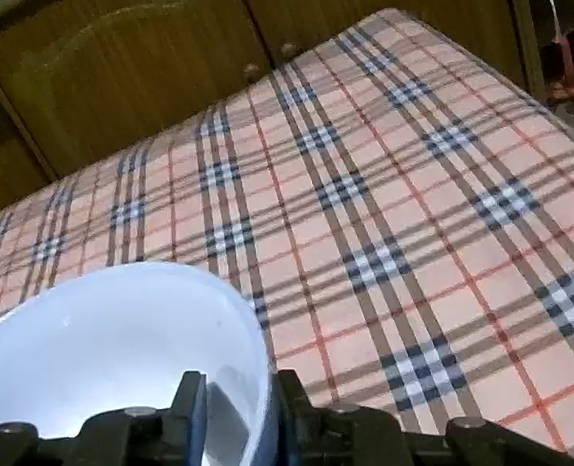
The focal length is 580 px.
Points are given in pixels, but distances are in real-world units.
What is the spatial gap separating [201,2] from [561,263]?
60.1cm

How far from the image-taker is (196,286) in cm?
15.1

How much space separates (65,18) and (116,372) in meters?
0.702

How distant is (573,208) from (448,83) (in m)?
0.224

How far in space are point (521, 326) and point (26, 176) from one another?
2.577 ft

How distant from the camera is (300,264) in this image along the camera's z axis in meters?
0.427

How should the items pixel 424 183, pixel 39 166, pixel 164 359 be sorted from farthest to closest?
pixel 39 166, pixel 424 183, pixel 164 359

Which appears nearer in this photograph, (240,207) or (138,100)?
(240,207)

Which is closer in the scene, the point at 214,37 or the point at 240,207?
the point at 240,207

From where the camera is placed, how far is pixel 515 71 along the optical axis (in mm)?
857

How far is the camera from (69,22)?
730mm

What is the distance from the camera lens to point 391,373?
0.323 m

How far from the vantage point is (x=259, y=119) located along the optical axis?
24.95 inches

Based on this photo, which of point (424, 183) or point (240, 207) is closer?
point (424, 183)

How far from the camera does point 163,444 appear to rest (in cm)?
9.4

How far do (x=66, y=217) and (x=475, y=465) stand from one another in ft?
2.020

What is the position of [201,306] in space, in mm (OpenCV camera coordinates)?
(-22, 19, 150)

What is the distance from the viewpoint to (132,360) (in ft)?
0.550

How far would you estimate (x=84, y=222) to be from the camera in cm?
59.5

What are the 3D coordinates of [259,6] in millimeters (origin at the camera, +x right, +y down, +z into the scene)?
(-33, -313, 755)

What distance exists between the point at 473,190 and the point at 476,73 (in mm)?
183

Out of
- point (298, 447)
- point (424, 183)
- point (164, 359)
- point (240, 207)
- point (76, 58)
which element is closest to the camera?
point (298, 447)

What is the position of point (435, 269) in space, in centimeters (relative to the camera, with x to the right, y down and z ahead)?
(9.8, 2.4, 37.1)
